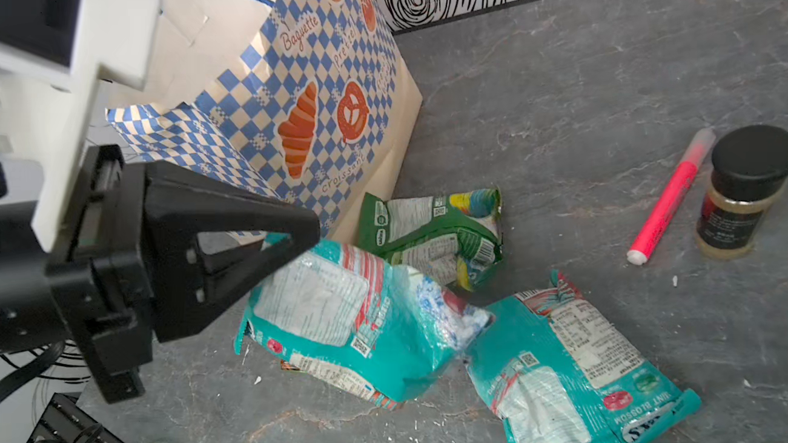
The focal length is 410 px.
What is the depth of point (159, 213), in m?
0.157
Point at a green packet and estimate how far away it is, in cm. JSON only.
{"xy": [438, 234], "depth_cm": 39.3}
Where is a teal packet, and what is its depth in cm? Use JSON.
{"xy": [579, 397], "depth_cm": 29.9}
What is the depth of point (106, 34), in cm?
12.3
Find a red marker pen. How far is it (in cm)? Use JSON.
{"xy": [668, 203], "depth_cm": 34.8}
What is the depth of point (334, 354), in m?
0.223
